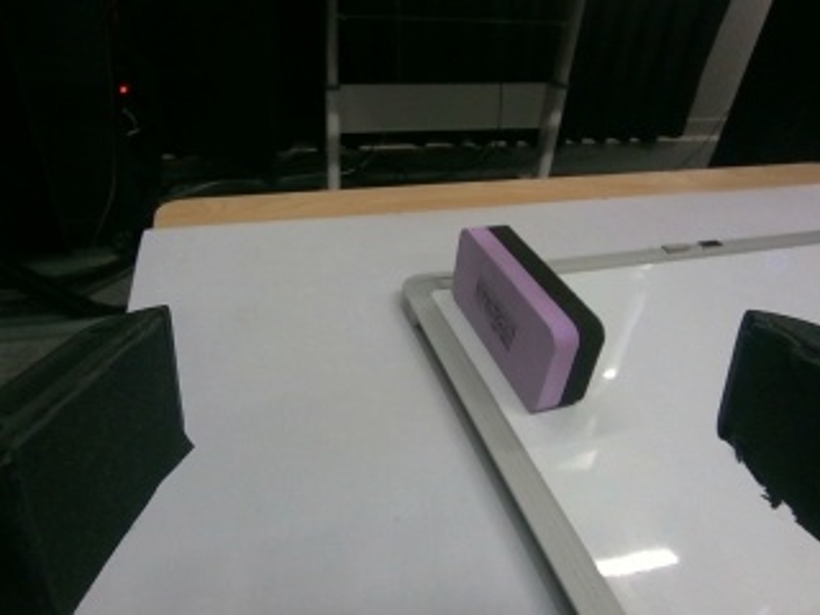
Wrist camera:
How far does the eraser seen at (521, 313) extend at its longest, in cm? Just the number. 11.0
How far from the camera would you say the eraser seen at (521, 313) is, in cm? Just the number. 27.1
